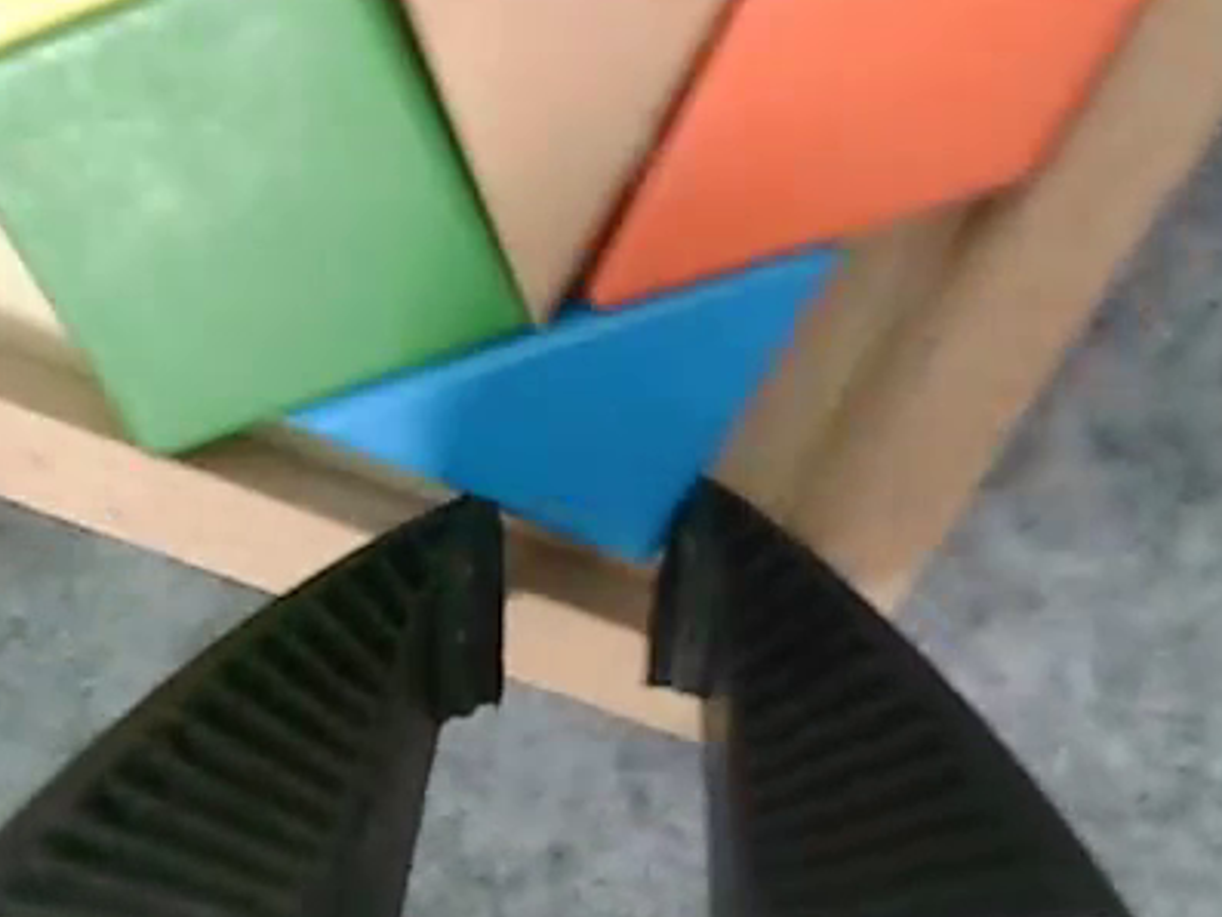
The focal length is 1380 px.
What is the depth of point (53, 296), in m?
0.116
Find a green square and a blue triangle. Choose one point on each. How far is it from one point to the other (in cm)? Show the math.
Green square: pixel (232, 176), depth ≈ 11.1 cm
Blue triangle: pixel (570, 395), depth ≈ 12.0 cm
Difference across the image ≈ 3.2 cm
Depth difference = 12.0 - 11.1 = 0.9 cm
Straight-line distance = sqrt(difference across the image^2 + depth difference^2) = sqrt(3.2^2 + 0.9^2) = 3.3 cm
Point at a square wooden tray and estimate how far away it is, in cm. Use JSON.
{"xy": [1060, 269], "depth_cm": 11.3}
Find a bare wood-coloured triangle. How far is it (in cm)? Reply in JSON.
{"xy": [583, 23], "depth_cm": 10.5}
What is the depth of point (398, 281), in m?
0.115
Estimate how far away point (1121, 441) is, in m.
0.122
